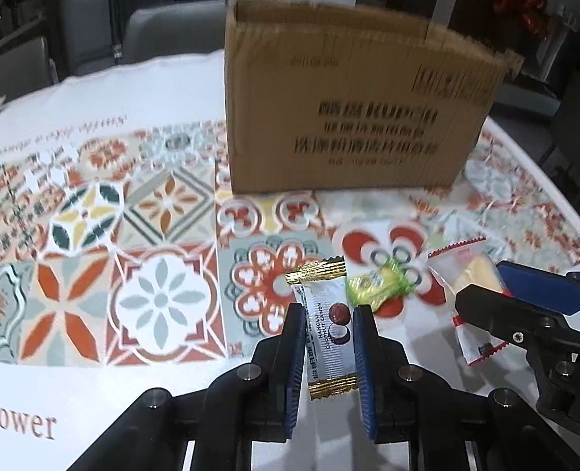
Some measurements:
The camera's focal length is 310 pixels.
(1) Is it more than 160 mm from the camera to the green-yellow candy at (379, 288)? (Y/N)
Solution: Y.
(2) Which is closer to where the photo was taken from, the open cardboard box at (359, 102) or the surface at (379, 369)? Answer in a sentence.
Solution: In this photo, of the open cardboard box at (359, 102) and the surface at (379, 369), the one closer to the camera is the surface at (379, 369).
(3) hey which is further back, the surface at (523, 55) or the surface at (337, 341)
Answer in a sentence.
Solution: When the surface at (523, 55) and the surface at (337, 341) are compared by camera distance, the farther is the surface at (523, 55).
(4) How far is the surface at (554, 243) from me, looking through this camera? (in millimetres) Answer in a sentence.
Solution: Looking through the camera, the surface at (554, 243) is about 270 mm away.
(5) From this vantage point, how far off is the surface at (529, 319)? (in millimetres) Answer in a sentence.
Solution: In camera coordinates, the surface at (529, 319) has a depth of 95 mm.
